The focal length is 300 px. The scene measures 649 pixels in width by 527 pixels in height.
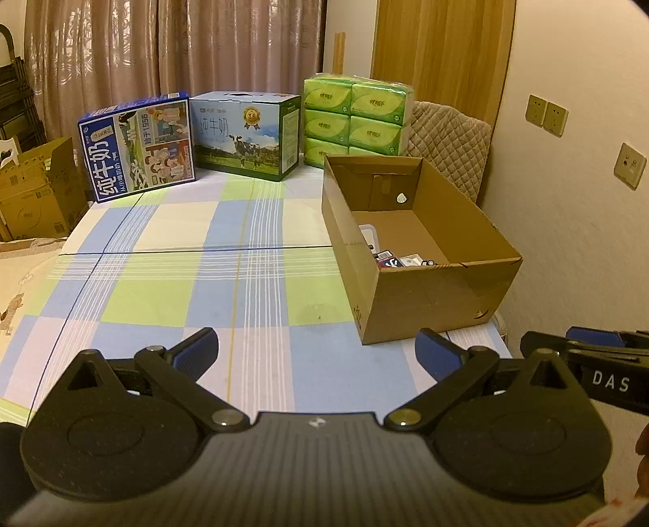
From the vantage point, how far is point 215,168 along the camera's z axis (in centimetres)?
77.5

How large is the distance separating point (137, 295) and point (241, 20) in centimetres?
150.0

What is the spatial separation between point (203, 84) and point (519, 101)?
1505 mm

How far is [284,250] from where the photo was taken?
0.540 meters

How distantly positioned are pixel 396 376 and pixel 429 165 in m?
0.420

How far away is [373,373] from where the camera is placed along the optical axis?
0.354m

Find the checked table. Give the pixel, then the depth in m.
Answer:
(194, 283), 0.460 m

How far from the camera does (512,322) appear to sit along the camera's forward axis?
2.965ft

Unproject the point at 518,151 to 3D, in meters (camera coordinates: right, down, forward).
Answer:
(0.684, -0.359, 0.815)

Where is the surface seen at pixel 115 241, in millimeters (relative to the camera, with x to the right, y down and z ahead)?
(-416, -32, 526)

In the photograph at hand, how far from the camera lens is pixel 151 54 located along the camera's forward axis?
1170 mm

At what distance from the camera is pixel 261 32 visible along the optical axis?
123.7cm

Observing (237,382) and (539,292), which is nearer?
(237,382)

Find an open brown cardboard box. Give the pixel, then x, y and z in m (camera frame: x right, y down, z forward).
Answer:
(429, 291), at (0.131, 0.040, 0.335)

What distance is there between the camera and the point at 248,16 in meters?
1.179

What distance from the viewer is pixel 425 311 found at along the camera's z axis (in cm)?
35.9

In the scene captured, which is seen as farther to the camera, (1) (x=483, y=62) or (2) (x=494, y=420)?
(1) (x=483, y=62)

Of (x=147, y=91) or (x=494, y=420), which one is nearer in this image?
(x=494, y=420)

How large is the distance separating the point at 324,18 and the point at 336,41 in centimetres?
40.9
